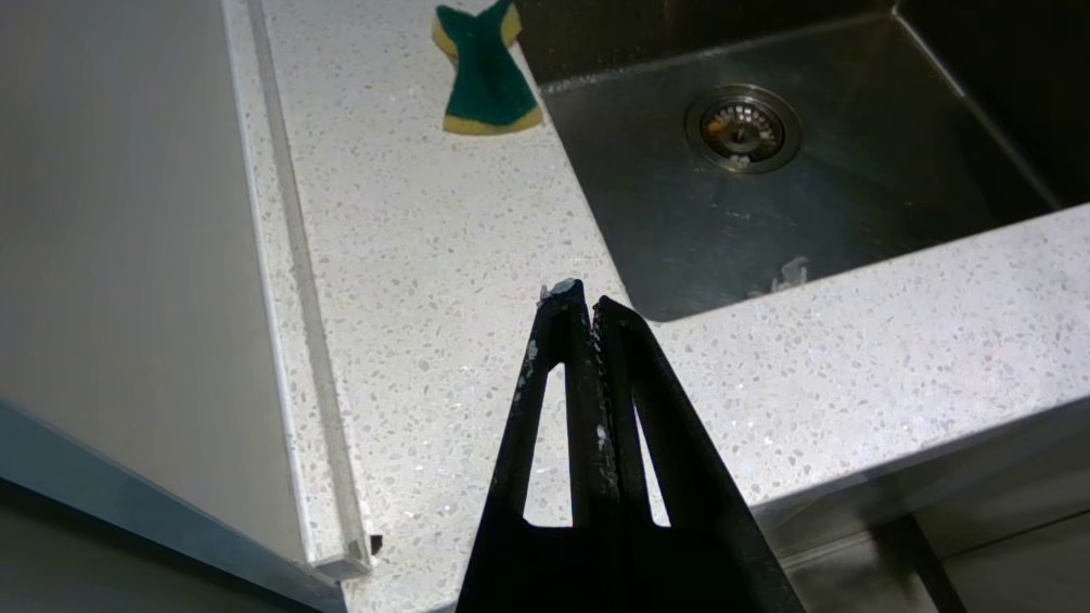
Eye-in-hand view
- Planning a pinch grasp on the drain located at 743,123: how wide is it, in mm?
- 118mm.
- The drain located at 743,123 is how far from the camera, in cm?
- 73.2cm.
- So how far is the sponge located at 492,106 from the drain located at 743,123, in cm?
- 41.3cm.
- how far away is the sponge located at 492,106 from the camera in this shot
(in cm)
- 41.1cm.
